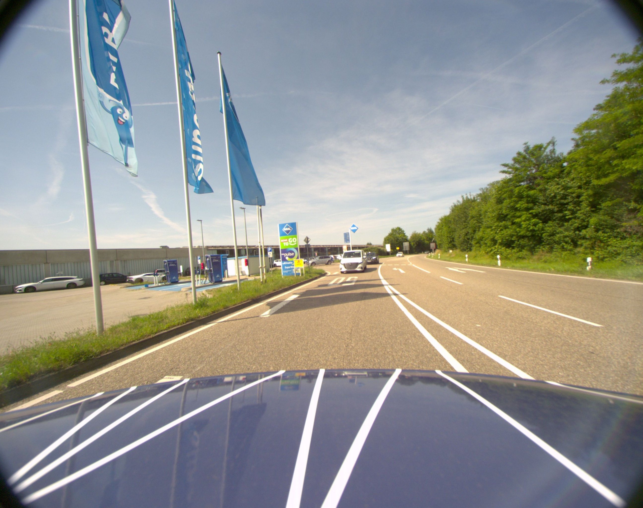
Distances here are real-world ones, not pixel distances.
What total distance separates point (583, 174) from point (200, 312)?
2419cm

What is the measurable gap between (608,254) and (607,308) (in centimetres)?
1250

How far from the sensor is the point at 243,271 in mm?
22941

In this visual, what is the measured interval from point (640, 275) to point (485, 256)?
19866 mm

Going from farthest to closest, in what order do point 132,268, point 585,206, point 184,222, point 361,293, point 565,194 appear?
point 132,268
point 565,194
point 585,206
point 361,293
point 184,222

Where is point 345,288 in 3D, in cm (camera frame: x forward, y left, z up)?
(1088, -108, -153)

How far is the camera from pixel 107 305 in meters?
12.8

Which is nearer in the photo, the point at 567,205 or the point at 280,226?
the point at 280,226

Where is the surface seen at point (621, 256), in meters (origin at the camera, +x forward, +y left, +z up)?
(12.38, -16.38, -0.02)

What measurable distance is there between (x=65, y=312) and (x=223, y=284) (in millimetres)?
8146

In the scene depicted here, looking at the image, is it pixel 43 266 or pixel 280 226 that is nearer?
pixel 280 226

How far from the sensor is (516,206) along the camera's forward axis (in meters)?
20.0

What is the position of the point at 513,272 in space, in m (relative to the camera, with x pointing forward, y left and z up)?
(15.57, -13.18, -1.14)

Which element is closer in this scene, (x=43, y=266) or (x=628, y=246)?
(x=628, y=246)

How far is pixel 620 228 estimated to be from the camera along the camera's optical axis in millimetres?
13397

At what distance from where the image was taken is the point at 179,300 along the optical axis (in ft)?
40.6

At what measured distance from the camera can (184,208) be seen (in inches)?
266

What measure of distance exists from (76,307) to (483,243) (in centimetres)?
3769

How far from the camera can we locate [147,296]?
50.6 feet

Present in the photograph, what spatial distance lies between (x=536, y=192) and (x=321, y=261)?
28813 mm

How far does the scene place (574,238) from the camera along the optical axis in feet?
53.1

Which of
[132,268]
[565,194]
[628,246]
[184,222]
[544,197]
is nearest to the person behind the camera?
[184,222]

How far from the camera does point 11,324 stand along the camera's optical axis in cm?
894
